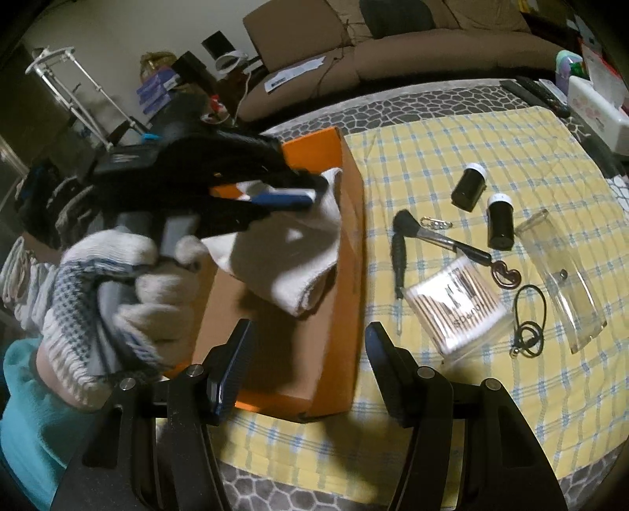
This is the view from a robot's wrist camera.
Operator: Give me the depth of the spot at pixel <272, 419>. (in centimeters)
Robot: approximately 21.0 cm
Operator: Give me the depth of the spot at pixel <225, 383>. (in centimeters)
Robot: approximately 7.3 cm
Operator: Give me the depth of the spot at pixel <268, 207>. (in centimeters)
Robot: approximately 20.7 cm
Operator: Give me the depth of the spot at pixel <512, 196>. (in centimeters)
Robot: approximately 20.8 cm
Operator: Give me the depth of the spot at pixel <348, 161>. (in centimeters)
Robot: approximately 24.2 cm
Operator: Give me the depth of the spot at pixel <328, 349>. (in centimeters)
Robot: approximately 14.0 cm
